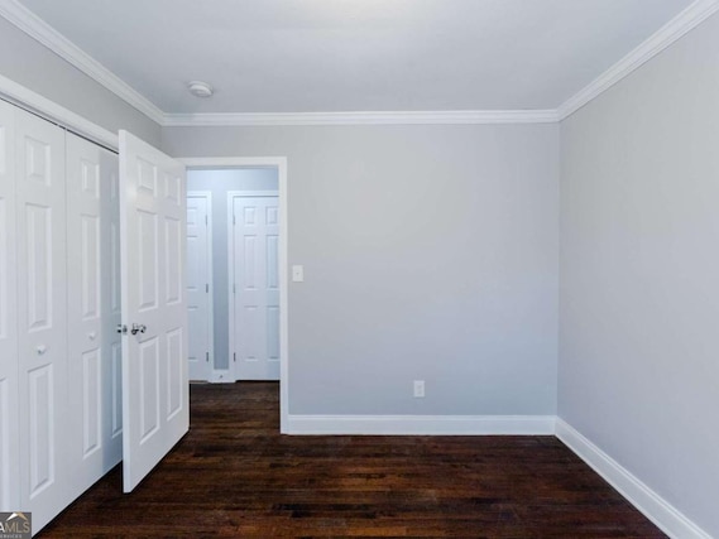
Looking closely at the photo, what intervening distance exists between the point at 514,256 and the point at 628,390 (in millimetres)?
1094

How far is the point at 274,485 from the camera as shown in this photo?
2.13 metres

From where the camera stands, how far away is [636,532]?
1.77m

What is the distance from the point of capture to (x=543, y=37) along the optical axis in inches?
71.1

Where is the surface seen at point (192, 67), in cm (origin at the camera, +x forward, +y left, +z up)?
(206, 95, 115)

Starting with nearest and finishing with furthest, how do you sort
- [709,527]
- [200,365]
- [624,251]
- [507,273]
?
[709,527] < [624,251] < [507,273] < [200,365]

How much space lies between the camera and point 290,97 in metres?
2.44

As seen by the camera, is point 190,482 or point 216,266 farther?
point 216,266

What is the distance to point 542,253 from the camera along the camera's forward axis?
274 centimetres

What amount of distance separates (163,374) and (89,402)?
44cm

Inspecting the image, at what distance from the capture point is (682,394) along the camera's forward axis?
169 centimetres

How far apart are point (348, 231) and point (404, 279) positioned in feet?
1.85

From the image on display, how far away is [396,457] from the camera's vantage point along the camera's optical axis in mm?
2433

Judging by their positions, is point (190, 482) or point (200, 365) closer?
point (190, 482)

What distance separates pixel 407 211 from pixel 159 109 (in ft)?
6.39

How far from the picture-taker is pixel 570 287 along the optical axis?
8.49ft

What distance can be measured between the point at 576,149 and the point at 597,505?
7.11 feet

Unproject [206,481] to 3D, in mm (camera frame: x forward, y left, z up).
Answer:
(2161, 912, -1266)

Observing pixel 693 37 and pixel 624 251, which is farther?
pixel 624 251

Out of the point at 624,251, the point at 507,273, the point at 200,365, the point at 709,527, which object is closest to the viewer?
the point at 709,527

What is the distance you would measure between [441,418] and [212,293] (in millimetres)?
2703

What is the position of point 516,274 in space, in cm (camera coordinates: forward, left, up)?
(274, -117, -4)

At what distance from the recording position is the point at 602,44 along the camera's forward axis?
187cm
